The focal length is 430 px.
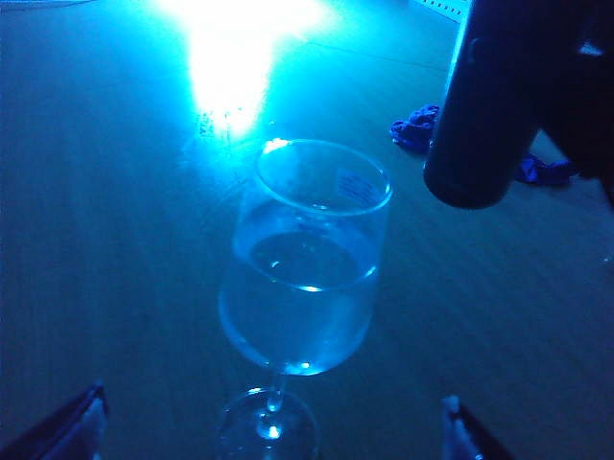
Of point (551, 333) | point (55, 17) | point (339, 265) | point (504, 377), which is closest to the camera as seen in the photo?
point (339, 265)

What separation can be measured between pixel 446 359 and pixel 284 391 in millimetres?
151

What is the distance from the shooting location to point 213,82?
0.770m

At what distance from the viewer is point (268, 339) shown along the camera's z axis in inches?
7.61

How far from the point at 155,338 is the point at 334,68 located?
74.5 cm

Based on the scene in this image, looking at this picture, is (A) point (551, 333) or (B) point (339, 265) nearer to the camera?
(B) point (339, 265)

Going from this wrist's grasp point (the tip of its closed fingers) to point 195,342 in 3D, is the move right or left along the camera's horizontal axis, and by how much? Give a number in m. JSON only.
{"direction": "left", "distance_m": 0.089}

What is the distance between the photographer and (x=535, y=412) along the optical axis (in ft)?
1.192

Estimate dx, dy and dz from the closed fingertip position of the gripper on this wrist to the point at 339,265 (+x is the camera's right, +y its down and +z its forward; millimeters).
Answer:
(19, -24, 79)

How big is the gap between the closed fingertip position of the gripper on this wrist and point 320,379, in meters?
0.271

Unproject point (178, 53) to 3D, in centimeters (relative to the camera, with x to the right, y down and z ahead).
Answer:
(-26.4, -34.5, 84.8)

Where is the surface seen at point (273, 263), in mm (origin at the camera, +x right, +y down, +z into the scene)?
(-17, 13, 175)

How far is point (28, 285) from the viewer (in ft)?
1.227

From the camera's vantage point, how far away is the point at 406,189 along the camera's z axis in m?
0.606

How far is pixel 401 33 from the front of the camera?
1.270 m

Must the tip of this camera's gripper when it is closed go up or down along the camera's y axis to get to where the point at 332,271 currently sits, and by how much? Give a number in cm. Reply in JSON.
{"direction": "up", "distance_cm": 2.2}

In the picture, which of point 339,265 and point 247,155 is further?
point 247,155

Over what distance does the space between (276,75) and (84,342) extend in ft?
2.135

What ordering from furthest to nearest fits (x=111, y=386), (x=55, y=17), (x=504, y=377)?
1. (x=55, y=17)
2. (x=504, y=377)
3. (x=111, y=386)

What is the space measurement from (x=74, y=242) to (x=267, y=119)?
36.8cm

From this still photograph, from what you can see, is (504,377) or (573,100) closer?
(573,100)

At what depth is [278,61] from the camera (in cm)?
90.6

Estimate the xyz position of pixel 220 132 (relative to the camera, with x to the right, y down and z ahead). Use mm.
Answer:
(-138, -144, 636)

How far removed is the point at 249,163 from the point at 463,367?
36.5cm

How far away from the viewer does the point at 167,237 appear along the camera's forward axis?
0.449 meters

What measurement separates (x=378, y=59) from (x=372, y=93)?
223 mm

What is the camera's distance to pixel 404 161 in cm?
66.9
